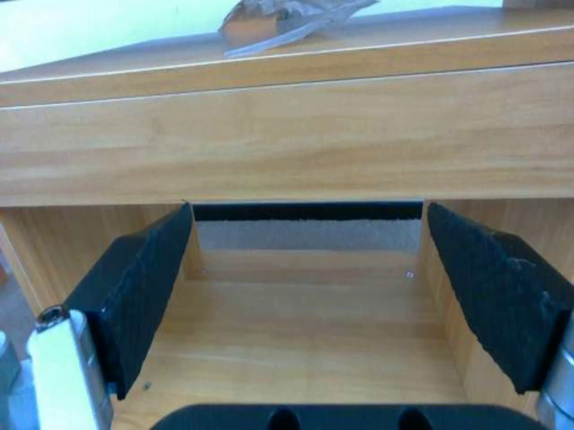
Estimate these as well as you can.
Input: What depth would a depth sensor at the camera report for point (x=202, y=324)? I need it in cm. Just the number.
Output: 60.4
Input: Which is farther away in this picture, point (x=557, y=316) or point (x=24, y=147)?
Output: point (x=24, y=147)
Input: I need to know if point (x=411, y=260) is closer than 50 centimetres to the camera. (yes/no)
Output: No
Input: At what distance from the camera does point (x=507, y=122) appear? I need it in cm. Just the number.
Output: 21.4
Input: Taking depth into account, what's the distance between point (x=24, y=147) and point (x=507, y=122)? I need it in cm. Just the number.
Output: 43.7
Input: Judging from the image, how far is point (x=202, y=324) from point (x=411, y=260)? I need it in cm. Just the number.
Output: 49.7
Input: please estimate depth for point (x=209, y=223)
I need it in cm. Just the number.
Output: 103.7
